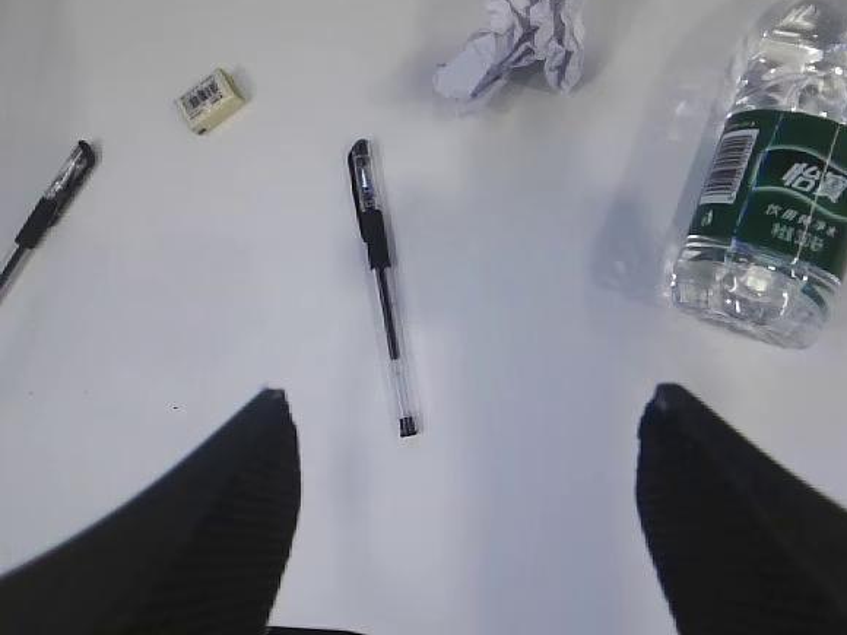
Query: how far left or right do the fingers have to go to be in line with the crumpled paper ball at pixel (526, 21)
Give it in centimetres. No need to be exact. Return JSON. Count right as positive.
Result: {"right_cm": 3}
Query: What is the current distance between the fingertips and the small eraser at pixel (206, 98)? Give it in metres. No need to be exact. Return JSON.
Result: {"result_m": 0.33}
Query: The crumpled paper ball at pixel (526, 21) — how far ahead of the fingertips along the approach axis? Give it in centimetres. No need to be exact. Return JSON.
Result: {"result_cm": 24}
